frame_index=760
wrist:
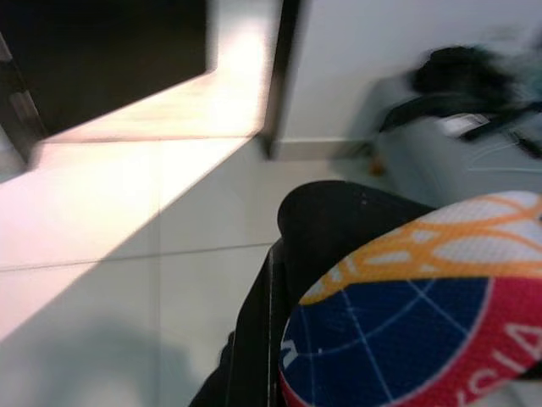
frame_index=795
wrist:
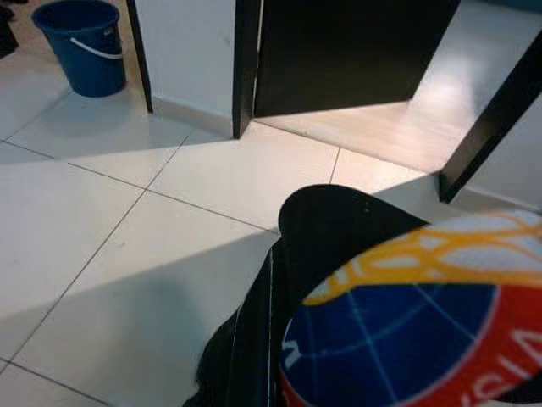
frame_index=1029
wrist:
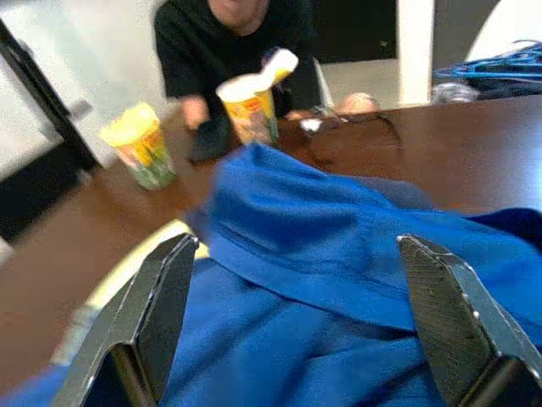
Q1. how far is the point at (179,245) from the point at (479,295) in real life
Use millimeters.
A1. Best guess: 76 mm.

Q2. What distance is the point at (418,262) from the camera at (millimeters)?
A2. About 99 mm.

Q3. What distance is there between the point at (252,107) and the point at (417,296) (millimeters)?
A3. Roughly 517 mm.

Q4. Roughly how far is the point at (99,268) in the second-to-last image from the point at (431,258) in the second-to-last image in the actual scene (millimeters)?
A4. ~979 mm

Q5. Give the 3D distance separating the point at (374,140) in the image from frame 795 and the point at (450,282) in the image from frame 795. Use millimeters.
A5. Just about 1325 mm.

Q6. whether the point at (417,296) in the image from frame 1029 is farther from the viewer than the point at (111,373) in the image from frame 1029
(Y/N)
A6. Y

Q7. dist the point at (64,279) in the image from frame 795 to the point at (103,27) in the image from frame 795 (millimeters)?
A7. I'd say 873 mm.

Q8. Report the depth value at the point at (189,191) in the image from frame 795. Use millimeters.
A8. It's about 1087 mm away.

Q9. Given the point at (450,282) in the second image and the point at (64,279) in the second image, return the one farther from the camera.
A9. The point at (64,279) in the second image is farther.

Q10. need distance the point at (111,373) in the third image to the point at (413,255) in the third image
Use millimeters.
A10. Somewhere around 83 mm.

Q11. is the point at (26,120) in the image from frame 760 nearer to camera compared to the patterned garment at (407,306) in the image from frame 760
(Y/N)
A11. N

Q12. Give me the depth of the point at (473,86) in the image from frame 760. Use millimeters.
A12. Close to 885 mm.

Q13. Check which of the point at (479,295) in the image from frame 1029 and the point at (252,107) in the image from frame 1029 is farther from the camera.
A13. The point at (252,107) in the image from frame 1029 lies farther out.

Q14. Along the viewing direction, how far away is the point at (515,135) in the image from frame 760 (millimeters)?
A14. It's roughly 889 mm from the lens.

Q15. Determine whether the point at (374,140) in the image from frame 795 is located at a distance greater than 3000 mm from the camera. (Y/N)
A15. N

